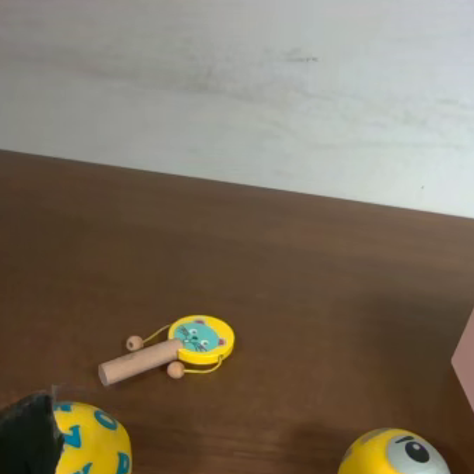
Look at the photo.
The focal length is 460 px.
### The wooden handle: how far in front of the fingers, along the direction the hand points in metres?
0.172 metres.

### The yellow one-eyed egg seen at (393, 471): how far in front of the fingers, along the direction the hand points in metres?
0.078 metres.

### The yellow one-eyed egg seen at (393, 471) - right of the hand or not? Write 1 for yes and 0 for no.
1

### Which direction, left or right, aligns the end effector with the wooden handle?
Left.

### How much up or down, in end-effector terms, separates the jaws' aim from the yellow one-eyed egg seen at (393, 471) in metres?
Down by 0.115 metres.

